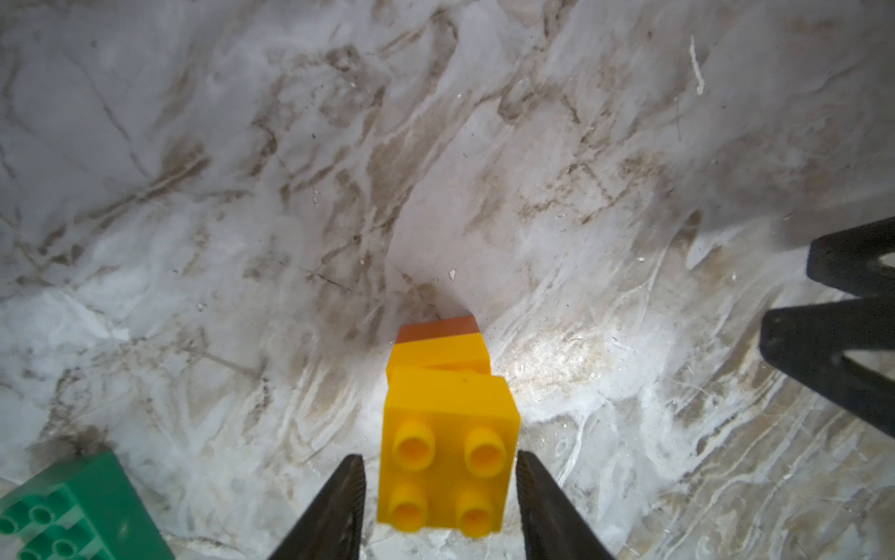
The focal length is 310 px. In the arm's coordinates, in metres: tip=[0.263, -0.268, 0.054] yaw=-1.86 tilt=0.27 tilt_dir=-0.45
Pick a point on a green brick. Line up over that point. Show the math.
Green brick: pixel (76, 514)
Where the gripper would land: (442, 469)
Error right in the image ≈ -0.151 m
Error up in the image ≈ -0.041 m
Image right, in the arm's axes = (cos(yaw), sin(yaw)) = (cos(-1.86), sin(-1.86)) = (-0.285, -0.958)
Image up, in the arm's axes = (-sin(yaw), cos(yaw)) = (0.958, -0.285)
Move = error right * image right + error up * image up = -0.151 * (-0.285, -0.958) + (-0.041) * (0.958, -0.285) = (0.004, 0.156) m
Goal = tip + move = (0.263, -0.268) + (0.004, 0.156) = (0.267, -0.112) m
Distance to move = sqrt(0.004^2 + 0.156^2) = 0.156 m
Lined up already (within 0.02 m)? 0.156 >= 0.02, so no
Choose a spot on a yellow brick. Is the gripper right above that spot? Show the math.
Yellow brick: pixel (452, 415)
Where the gripper would land: (442, 469)
Error right in the image ≈ 0.001 m
Error up in the image ≈ 0.028 m
Image right, in the arm's axes = (cos(yaw), sin(yaw)) = (cos(-1.86), sin(-1.86)) = (-0.285, -0.958)
Image up, in the arm's axes = (-sin(yaw), cos(yaw)) = (0.958, -0.285)
Move = error right * image right + error up * image up = 0.001 * (-0.285, -0.958) + 0.028 * (0.958, -0.285) = (0.027, -0.009) m
Goal = tip + move = (0.263, -0.268) + (0.027, -0.009) = (0.290, -0.277) m
Distance to move = sqrt(0.027^2 + (-0.009)^2) = 0.028 m
Lined up (within 0.02 m)? 0.028 >= 0.02, so no
